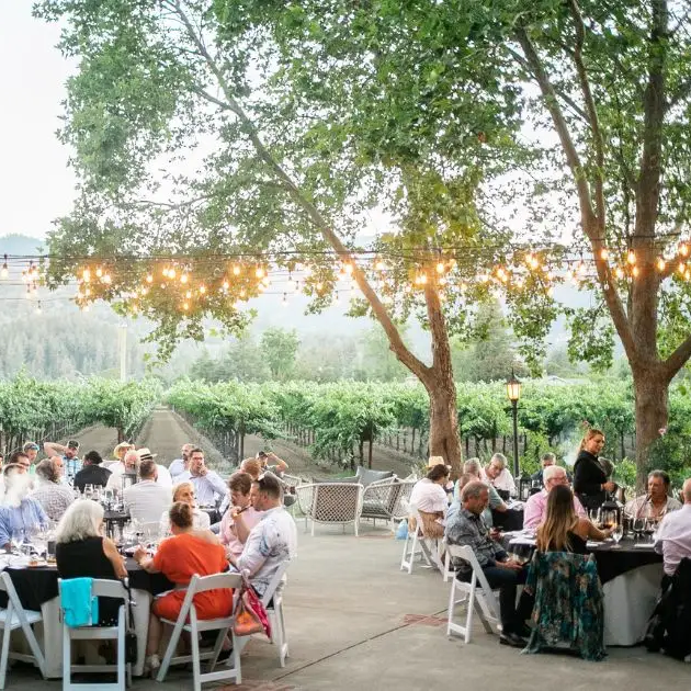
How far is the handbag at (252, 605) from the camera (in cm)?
639.8
